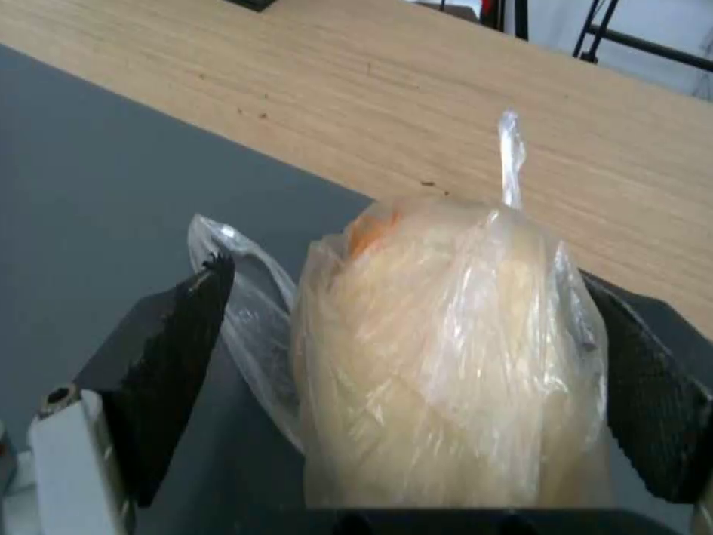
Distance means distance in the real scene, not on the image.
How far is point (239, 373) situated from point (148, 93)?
6.22 inches

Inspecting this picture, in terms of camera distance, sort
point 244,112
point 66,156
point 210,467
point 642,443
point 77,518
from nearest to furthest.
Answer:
1. point 77,518
2. point 642,443
3. point 210,467
4. point 66,156
5. point 244,112

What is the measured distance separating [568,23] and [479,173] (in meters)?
2.570

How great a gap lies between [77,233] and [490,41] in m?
0.331

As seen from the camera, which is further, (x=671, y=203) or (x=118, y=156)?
(x=671, y=203)

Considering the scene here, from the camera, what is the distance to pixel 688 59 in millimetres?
2078

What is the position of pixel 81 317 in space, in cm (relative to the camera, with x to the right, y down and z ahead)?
(-9.4, 1.3, 12.6)

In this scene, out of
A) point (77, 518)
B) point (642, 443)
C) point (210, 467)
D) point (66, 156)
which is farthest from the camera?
point (66, 156)

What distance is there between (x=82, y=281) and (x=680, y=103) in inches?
17.40

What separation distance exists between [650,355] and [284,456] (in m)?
0.102

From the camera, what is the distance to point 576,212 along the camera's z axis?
215 millimetres

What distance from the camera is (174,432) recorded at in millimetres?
88

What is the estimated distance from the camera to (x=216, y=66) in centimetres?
24.3

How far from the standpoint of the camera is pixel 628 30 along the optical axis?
2147 millimetres

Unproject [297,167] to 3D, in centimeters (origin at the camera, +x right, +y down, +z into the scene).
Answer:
(-3.2, -4.1, 20.0)

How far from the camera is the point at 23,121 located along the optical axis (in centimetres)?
17.3

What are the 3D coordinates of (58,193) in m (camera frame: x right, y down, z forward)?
(-0.124, -0.023, 0.152)

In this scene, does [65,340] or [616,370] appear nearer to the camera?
[616,370]

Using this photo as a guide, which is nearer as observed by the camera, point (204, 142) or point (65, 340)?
point (65, 340)

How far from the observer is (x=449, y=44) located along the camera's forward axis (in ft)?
1.037

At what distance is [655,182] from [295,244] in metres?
0.247

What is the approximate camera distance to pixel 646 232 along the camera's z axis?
215mm

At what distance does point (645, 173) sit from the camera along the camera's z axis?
9.87 inches
